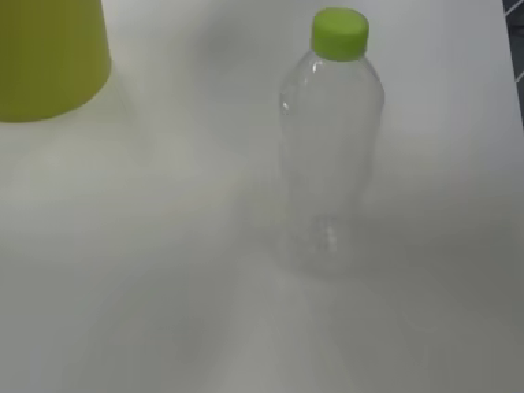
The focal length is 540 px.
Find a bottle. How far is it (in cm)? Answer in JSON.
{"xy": [331, 110], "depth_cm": 31.2}
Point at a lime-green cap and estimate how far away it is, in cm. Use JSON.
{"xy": [331, 33], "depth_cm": 28.3}
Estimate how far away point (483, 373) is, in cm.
39.8
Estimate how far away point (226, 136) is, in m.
0.525
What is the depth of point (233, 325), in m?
0.408
